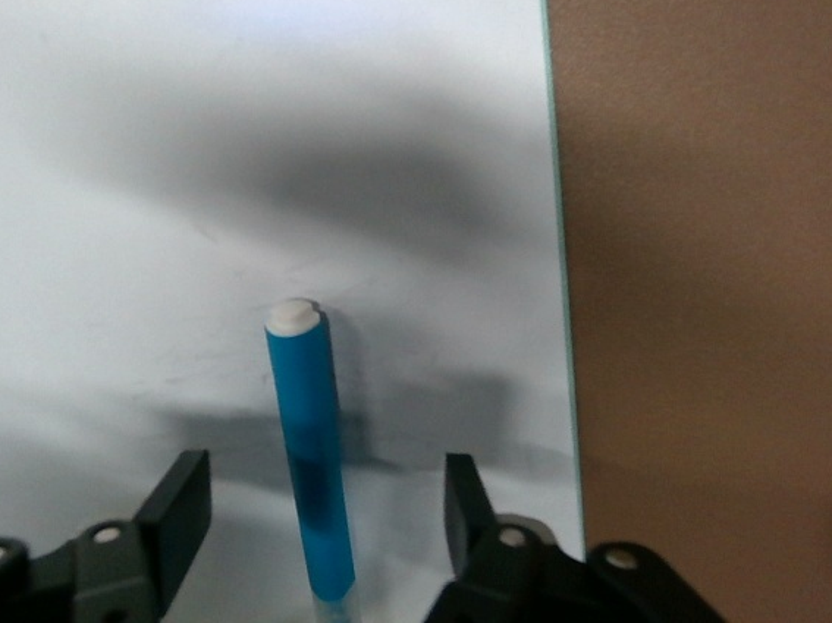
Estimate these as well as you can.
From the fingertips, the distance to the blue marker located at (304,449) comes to 0.012 metres.
